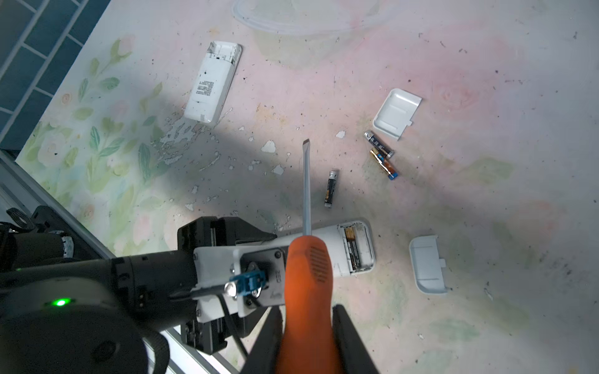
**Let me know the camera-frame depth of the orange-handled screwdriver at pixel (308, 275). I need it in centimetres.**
8.5

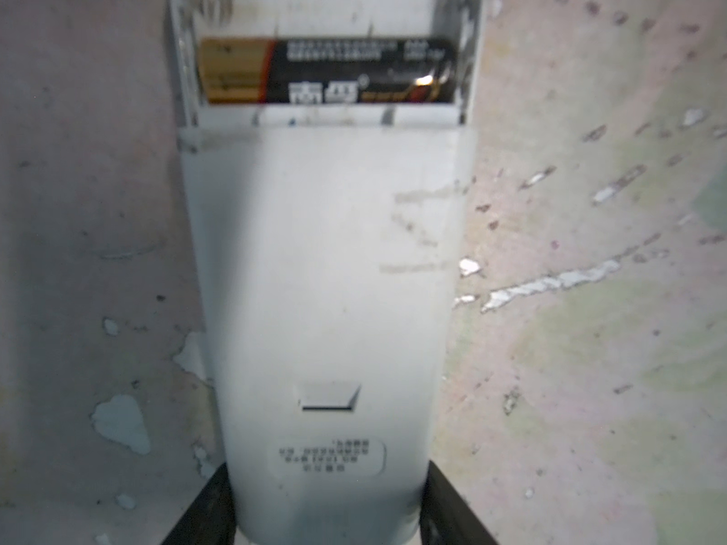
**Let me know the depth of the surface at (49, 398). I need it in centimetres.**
7.9

